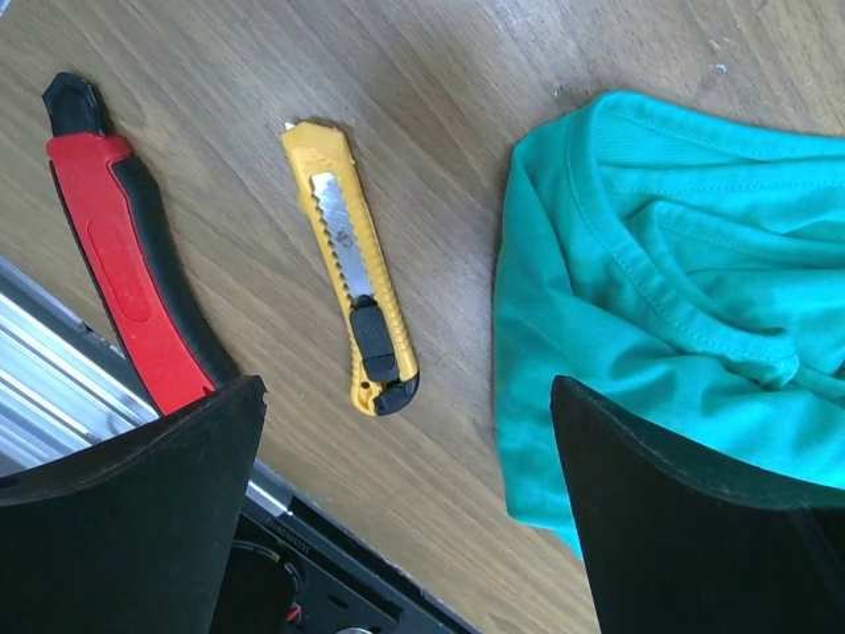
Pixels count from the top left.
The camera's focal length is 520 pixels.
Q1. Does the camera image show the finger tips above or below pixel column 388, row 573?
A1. Above.

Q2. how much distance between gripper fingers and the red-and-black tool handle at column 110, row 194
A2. Approximately 134 mm.

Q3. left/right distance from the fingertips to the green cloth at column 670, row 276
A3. Right: 92 mm.

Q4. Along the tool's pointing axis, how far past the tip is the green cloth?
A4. Approximately 47 mm.

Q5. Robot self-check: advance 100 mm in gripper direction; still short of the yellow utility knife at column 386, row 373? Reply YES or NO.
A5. NO.

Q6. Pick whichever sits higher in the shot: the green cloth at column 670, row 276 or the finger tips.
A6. The green cloth at column 670, row 276.

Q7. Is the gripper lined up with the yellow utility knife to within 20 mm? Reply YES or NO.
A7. NO.

